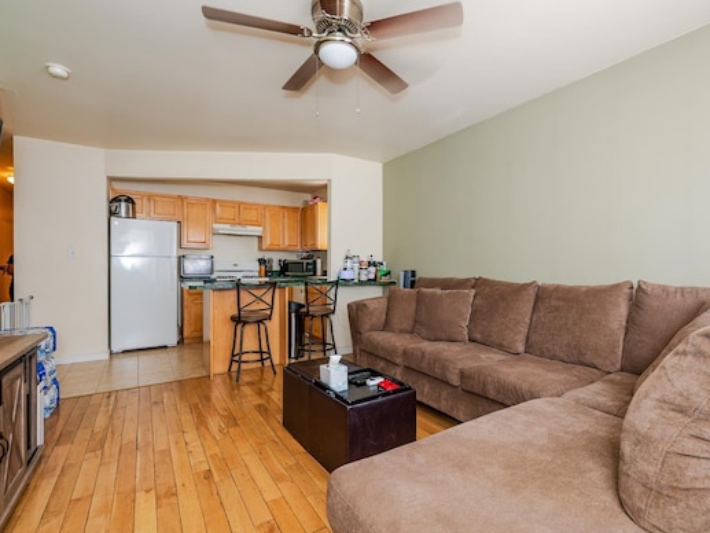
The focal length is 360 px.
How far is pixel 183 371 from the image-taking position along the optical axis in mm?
3803

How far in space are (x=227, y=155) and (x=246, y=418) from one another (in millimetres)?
3073

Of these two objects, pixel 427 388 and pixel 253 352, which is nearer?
pixel 427 388

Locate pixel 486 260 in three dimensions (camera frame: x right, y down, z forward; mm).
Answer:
(1245, -54, 3309)

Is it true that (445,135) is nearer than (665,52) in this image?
No

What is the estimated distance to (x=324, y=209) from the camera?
539cm

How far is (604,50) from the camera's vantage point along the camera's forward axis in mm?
2215

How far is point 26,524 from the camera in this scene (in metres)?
1.64

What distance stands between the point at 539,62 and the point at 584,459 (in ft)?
7.91

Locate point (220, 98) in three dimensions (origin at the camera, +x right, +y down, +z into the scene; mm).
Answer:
(-1074, -1354, 2999)

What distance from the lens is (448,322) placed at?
293 cm

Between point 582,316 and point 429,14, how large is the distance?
6.35ft

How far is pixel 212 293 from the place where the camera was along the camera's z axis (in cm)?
362

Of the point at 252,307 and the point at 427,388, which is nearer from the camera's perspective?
the point at 427,388

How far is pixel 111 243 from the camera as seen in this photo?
14.7 ft

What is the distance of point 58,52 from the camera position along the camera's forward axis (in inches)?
94.9

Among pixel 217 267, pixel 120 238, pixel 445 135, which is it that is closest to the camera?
pixel 445 135

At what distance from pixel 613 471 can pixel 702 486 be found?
13.2 inches

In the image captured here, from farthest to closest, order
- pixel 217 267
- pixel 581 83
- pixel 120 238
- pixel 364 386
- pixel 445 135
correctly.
pixel 217 267 → pixel 120 238 → pixel 445 135 → pixel 581 83 → pixel 364 386

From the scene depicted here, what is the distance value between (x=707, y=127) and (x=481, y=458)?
2.31 meters

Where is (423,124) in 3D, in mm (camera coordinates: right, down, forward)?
(671, -1361, 3449)

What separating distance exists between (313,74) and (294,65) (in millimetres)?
324

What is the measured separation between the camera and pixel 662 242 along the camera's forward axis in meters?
2.14
